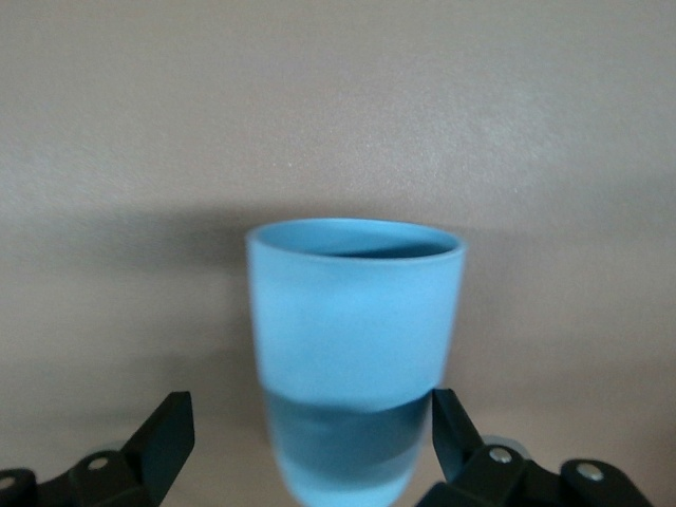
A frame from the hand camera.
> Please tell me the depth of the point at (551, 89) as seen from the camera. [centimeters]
17.4
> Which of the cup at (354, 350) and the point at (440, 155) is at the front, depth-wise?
cup at (354, 350)
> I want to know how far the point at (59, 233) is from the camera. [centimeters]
18.9
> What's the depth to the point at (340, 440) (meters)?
0.136
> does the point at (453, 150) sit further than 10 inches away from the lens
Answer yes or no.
No.
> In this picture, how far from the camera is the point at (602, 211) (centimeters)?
18.2
